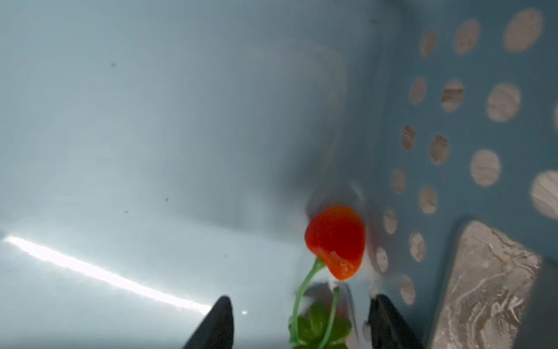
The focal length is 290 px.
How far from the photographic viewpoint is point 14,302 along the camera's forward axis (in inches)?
4.73

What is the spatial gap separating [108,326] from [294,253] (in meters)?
0.078

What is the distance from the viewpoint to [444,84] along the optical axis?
0.256 ft

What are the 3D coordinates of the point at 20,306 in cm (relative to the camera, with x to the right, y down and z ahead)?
(-9.4, 4.5, 12.1)

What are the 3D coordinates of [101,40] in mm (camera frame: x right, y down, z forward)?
(-56, -40, 96)

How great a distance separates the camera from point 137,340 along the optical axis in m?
0.131

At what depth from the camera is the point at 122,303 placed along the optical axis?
0.126 meters

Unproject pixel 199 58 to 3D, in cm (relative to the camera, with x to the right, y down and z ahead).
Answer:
(-2.7, -3.8, 10.0)

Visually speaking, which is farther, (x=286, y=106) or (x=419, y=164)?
(x=286, y=106)

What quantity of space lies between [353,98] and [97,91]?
0.292 feet

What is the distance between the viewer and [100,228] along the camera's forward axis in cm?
11.5

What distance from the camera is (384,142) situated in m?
0.108

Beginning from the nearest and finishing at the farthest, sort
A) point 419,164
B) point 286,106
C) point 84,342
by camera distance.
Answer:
point 419,164
point 286,106
point 84,342

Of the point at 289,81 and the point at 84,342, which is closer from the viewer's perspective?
the point at 289,81

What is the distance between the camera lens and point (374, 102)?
0.111 m

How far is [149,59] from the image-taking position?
0.099 m

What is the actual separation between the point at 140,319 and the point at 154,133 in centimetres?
7.3

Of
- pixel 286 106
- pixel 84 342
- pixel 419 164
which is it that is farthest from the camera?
pixel 84 342

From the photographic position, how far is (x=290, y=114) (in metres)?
0.110

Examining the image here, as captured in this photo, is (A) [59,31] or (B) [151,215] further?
(B) [151,215]

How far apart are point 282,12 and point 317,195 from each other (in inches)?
2.63

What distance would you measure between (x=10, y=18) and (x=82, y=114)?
0.031m

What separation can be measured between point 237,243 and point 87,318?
63 mm
